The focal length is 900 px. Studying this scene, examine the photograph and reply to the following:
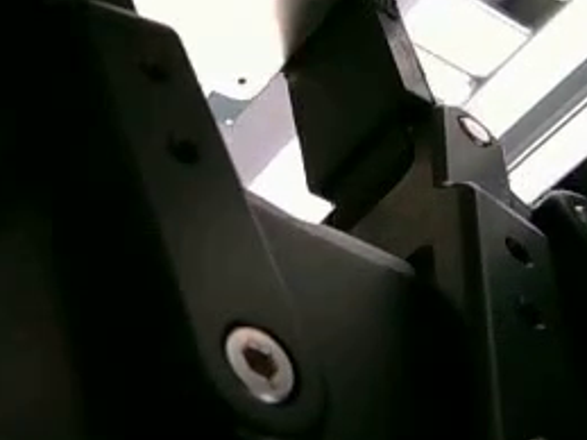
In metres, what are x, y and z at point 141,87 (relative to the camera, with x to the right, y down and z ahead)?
(-0.015, -0.013, 0.088)

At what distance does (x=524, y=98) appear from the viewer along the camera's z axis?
0.674 ft

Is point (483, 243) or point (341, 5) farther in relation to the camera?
point (341, 5)

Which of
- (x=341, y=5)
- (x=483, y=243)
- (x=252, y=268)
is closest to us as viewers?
(x=252, y=268)

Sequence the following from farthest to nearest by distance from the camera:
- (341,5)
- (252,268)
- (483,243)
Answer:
(341,5), (483,243), (252,268)

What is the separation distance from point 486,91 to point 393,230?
0.299 ft

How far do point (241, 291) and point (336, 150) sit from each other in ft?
0.240

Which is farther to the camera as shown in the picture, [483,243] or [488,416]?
[483,243]

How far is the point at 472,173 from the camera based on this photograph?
124mm

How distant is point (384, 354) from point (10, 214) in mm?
39

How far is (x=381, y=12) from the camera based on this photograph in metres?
0.147

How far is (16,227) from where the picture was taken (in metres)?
0.079

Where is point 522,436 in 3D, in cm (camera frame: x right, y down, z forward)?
(1.9, 1.8, 8.4)

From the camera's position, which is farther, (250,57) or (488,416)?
(250,57)

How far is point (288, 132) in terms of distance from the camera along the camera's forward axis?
7.69 inches

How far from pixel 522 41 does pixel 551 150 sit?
0.108 ft

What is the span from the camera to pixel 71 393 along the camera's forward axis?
7.0 centimetres

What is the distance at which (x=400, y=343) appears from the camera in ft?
0.312

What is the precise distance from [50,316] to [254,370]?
0.058ft

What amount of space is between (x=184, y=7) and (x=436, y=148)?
0.164 feet

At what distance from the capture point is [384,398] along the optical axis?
0.088 m

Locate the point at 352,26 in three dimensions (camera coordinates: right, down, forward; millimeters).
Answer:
(10, -32, 150)

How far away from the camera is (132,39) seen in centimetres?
9.3
